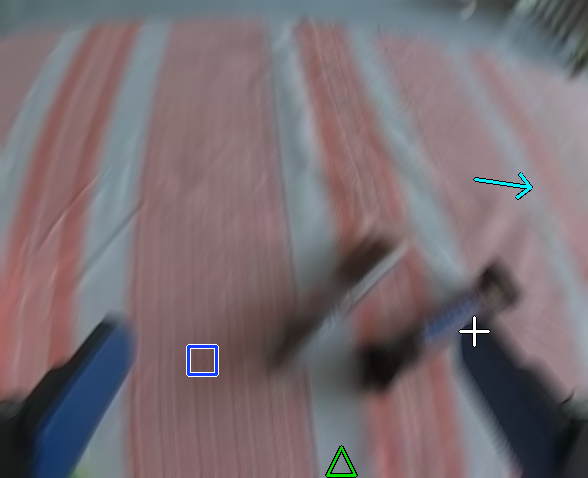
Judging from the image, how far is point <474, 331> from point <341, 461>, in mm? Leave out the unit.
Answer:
101
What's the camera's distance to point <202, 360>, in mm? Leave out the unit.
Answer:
172
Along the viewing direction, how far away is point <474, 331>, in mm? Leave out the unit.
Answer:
100
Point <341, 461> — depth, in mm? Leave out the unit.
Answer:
159
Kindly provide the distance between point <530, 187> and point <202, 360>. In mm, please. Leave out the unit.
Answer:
270
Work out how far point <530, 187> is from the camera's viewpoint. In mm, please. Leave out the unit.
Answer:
270
